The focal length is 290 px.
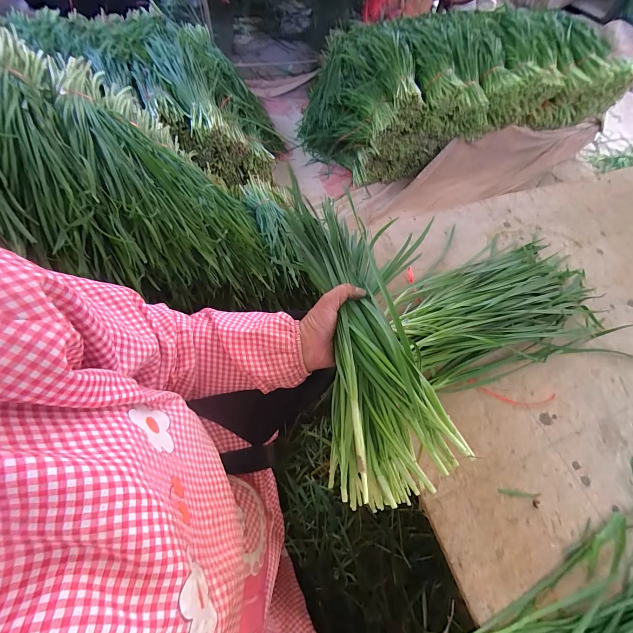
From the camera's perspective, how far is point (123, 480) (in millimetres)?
158

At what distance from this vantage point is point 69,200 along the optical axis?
48.2cm

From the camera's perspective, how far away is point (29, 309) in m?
0.14

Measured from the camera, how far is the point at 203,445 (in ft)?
0.92

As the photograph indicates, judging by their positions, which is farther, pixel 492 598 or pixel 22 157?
pixel 22 157

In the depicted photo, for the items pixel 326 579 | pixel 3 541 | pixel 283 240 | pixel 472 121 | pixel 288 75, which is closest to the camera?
pixel 3 541

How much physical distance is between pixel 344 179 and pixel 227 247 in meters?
0.75

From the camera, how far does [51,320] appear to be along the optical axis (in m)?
0.15

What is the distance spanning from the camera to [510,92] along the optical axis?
3.237 feet

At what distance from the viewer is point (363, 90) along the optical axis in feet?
3.44

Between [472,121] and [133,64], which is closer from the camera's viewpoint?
[133,64]

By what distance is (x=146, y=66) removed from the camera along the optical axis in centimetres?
88.9

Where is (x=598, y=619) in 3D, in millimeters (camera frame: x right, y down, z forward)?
(298, 320, 309)

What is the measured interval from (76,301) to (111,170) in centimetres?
50.3

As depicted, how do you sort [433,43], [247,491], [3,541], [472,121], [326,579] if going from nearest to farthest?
[3,541] → [247,491] → [326,579] → [433,43] → [472,121]

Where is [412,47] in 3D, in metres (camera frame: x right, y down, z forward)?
(0.329, -0.916, 0.994)

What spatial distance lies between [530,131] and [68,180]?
147.3 centimetres

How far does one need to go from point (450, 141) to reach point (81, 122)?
113.4cm

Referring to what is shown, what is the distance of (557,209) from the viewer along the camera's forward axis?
24.67 inches

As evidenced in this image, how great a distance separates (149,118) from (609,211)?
1.14 m

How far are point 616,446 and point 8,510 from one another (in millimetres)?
634

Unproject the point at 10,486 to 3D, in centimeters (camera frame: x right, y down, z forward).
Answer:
(-13.3, 7.4, 12.7)

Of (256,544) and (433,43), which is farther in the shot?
(433,43)
